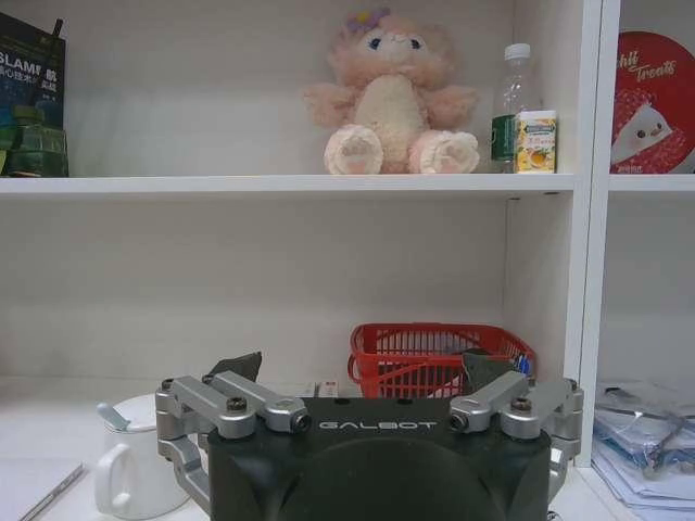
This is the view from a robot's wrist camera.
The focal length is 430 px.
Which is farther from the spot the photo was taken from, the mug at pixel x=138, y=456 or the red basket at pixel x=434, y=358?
The red basket.
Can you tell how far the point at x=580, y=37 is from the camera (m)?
Roughly 0.45 meters.
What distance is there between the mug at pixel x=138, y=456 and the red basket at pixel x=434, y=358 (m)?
Roughly 0.35 meters.
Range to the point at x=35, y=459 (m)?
Roughly 0.49 meters.
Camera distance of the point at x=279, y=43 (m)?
Roughly 0.70 meters.
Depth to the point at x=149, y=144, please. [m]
Roughly 0.73 meters.
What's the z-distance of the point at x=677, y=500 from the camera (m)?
Roughly 0.43 meters.
